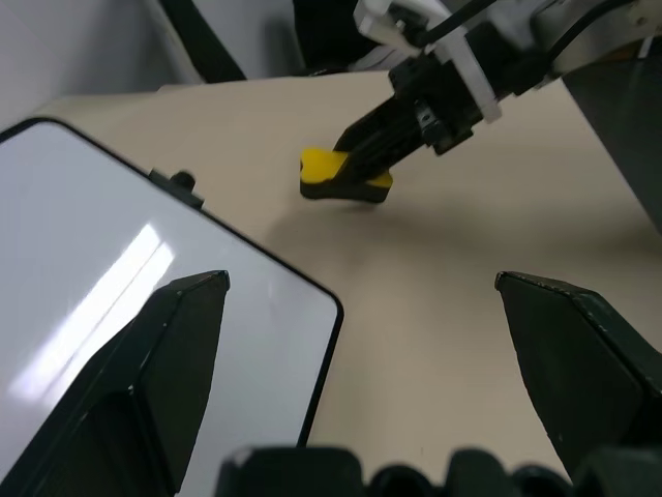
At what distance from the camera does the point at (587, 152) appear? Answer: 331 millimetres
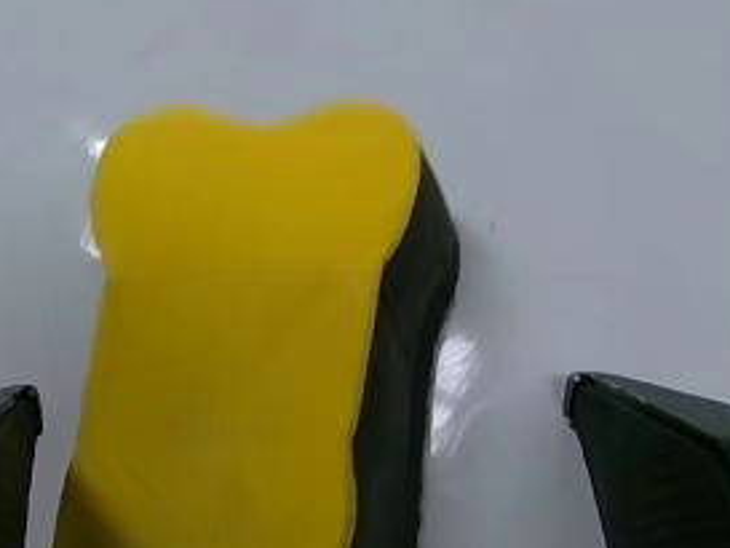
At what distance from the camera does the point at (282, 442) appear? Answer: 97 millimetres
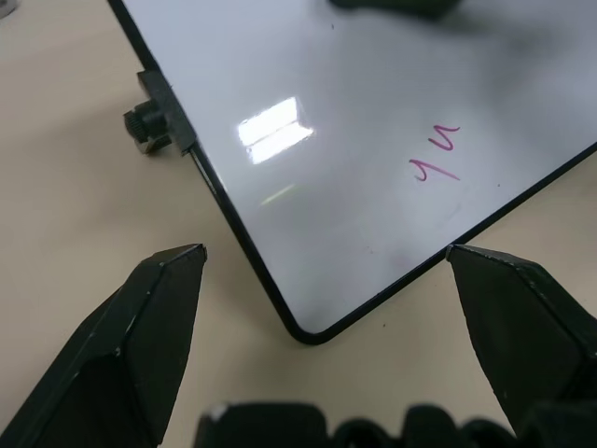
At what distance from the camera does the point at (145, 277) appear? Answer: 73 millimetres
